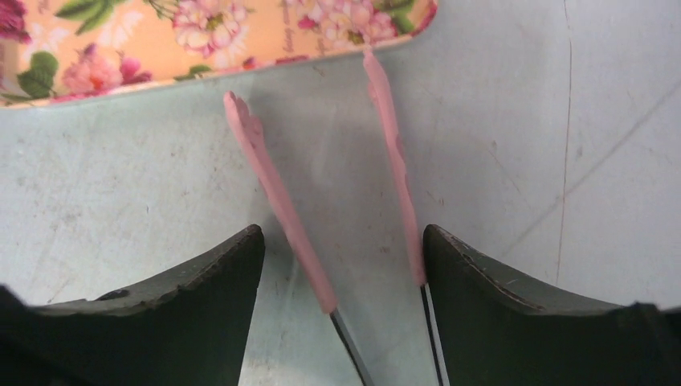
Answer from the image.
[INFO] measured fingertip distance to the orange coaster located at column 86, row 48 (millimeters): 154
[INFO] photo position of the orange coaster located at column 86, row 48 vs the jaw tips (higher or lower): higher
